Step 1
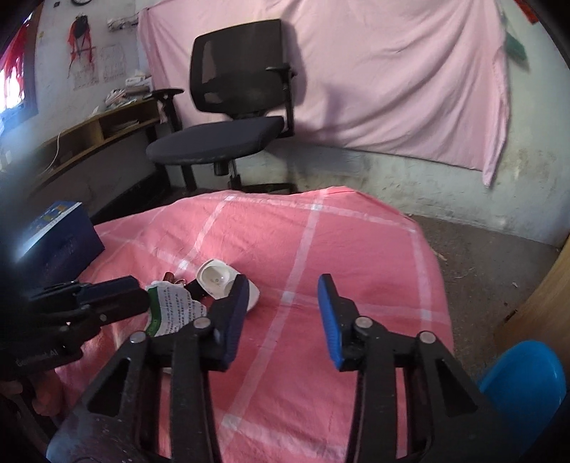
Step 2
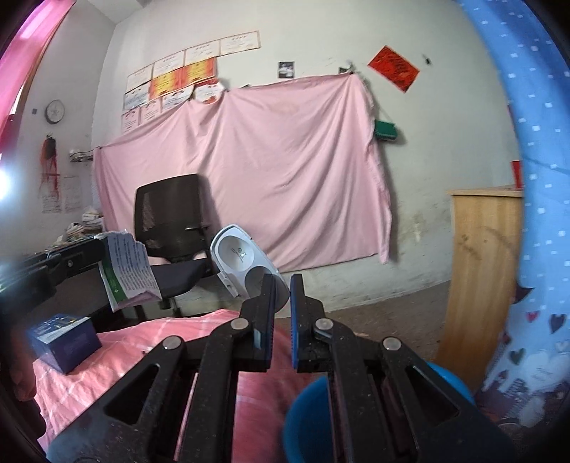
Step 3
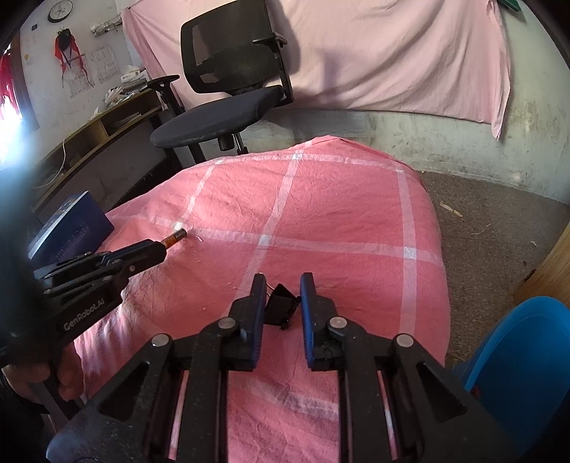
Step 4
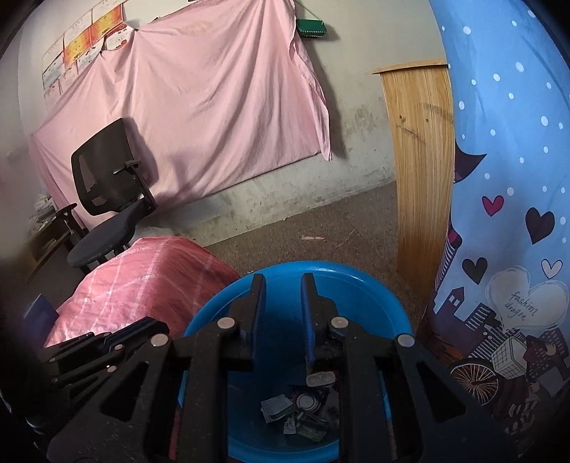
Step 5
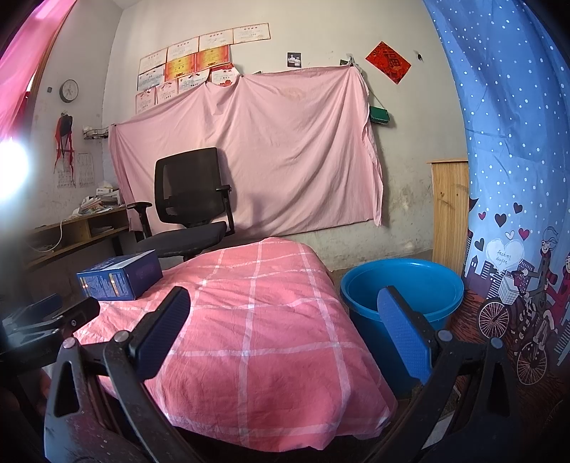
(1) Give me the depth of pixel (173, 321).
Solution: Roughly 8.6 centimeters from the viewpoint.
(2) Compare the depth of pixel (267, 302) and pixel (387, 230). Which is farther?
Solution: That's pixel (387, 230).
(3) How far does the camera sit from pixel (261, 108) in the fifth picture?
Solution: Estimated at 129.7 centimeters.
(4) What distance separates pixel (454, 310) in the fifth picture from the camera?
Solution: Roughly 25.8 centimeters from the viewpoint.
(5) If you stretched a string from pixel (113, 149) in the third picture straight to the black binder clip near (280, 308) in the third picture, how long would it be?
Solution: Around 156.4 centimeters, point to point.
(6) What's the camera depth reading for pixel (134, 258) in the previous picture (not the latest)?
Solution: Roughly 35.5 centimeters.
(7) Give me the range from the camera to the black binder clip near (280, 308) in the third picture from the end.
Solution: 11.2 centimeters.
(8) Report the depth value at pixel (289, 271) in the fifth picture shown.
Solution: I'd say 41.1 centimeters.
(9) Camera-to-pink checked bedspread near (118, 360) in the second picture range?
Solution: Roughly 26.8 centimeters.
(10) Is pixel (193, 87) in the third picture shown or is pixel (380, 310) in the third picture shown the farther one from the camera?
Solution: It would be pixel (193, 87) in the third picture shown.
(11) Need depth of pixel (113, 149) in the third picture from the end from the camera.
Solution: Roughly 106.8 centimeters.
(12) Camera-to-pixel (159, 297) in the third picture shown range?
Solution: That's 14.4 centimeters.
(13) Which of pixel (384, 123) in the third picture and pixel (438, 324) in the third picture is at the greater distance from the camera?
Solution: Pixel (384, 123) in the third picture, it's more distant.
